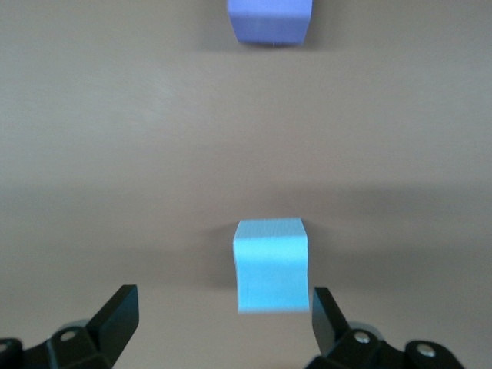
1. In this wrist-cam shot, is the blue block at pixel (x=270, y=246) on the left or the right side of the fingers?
right
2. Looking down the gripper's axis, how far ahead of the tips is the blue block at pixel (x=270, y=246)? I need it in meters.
0.058
